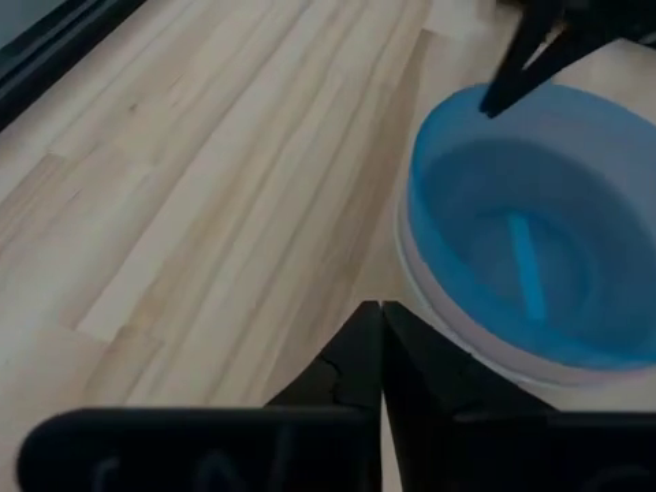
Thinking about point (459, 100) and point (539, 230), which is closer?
point (459, 100)

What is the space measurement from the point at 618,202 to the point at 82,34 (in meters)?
0.414

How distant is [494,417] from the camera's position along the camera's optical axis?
54mm

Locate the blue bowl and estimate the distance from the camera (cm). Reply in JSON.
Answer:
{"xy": [576, 233], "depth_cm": 28.4}

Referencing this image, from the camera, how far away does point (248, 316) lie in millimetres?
271

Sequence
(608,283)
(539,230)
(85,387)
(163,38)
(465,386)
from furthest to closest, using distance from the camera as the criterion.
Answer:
(163,38)
(539,230)
(608,283)
(85,387)
(465,386)

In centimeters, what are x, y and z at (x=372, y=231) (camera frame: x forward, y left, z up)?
(31.4, -3.2, 1.0)

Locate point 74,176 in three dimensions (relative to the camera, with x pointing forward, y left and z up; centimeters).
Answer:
(30.4, 17.1, 4.6)

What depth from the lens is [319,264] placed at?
0.295 meters

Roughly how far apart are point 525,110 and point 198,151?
0.734ft

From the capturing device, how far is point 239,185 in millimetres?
318

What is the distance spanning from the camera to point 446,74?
0.415m

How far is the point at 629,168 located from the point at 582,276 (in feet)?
0.234

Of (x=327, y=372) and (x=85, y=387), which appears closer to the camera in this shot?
(x=327, y=372)

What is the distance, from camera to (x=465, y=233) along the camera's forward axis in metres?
0.285

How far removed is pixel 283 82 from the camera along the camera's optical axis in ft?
1.238

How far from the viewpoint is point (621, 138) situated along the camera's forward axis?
0.835 ft

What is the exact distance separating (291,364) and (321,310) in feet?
0.126
